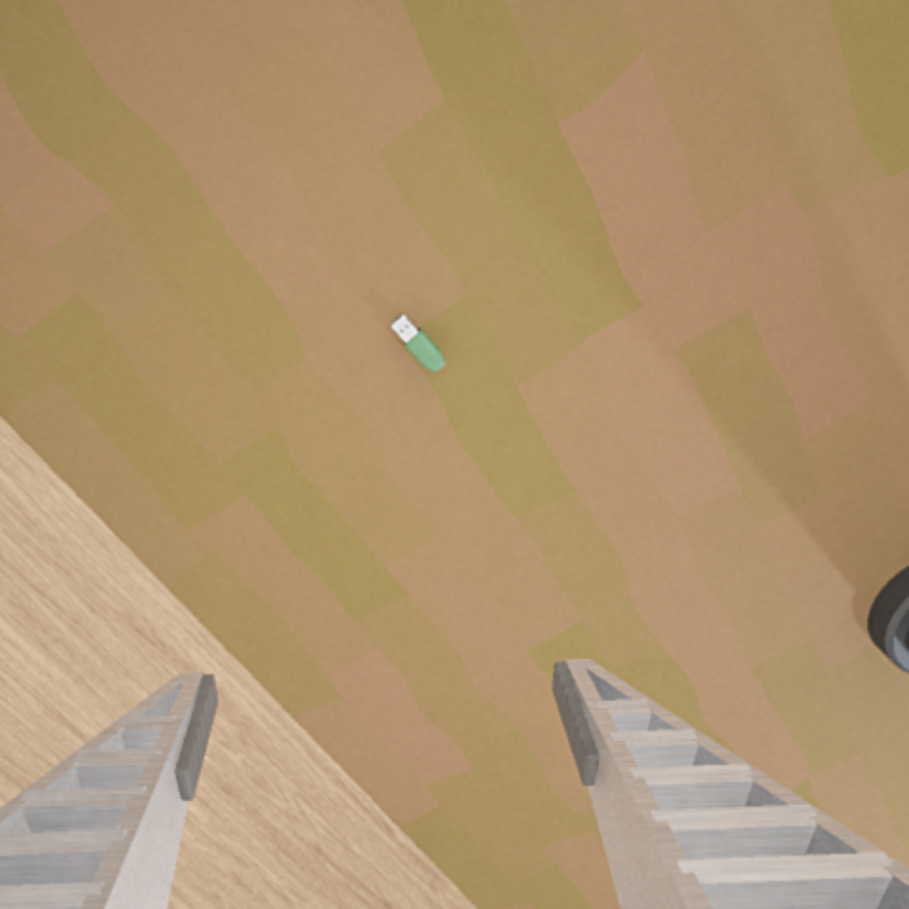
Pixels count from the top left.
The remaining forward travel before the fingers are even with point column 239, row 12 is 25.6 cm.
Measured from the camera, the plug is 34.6 cm away.
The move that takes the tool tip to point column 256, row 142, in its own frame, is 5.4 cm to the left, 8.1 cm up and 25.5 cm forward.
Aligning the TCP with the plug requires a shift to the right.
